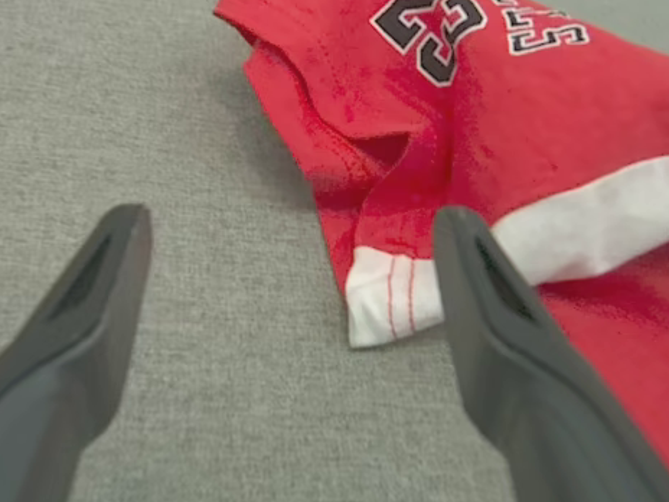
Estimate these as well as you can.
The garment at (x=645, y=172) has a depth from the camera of 19cm.
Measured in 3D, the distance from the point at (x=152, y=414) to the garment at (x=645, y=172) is 13cm.
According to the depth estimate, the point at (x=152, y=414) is 16cm from the camera.
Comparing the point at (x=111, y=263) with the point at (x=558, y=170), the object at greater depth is the point at (x=558, y=170).
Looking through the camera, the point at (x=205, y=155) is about 21cm away.
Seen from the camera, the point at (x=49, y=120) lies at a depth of 20cm.
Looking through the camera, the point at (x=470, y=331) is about 9cm away.
